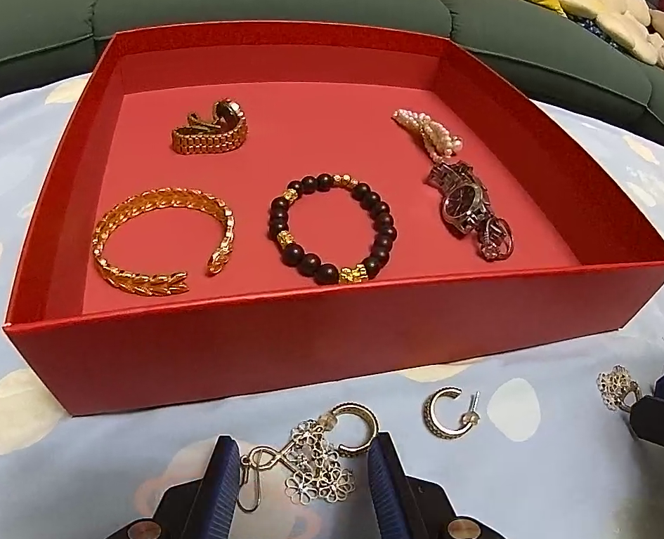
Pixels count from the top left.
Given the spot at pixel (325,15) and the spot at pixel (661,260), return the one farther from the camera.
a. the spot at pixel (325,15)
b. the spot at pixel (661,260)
a. the spot at pixel (325,15)
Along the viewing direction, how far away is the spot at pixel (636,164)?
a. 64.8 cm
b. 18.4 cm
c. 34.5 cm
c. 34.5 cm
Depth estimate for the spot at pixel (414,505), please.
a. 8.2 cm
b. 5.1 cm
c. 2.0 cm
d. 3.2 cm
a. 8.2 cm
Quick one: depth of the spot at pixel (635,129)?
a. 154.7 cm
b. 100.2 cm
b. 100.2 cm
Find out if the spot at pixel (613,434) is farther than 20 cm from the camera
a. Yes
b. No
b. No
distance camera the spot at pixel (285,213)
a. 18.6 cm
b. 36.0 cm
a. 18.6 cm
